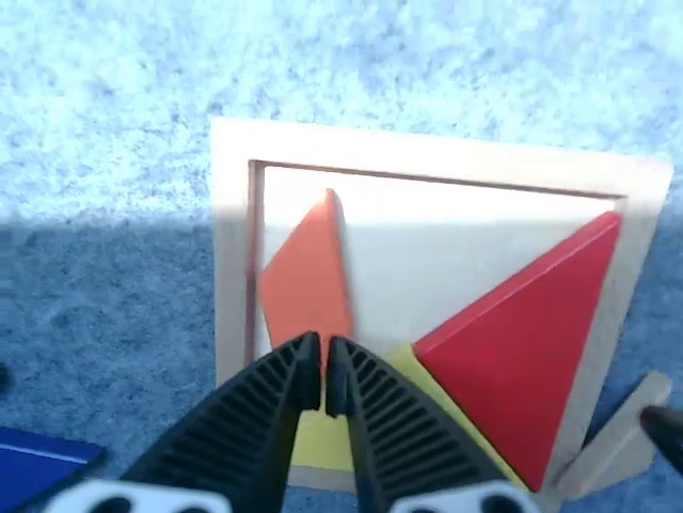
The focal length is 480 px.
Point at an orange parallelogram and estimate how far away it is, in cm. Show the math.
Location: (307, 280)
Opposite edges: (259, 288), (345, 278)
Size in the image = √((345 - 259)² + (288 - 278)²) = 87 px
Actual size ≈ 2.7 cm
Distance from the camera = focal length · actual size / size in the image = 480 · 2.7 / 87 = 14.9 cm
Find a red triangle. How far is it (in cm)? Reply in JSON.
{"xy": [528, 342], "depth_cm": 14.3}
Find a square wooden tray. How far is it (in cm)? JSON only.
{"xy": [229, 258], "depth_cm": 14.3}
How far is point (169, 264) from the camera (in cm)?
15.2
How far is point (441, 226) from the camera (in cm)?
14.0
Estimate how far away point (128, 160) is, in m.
0.141
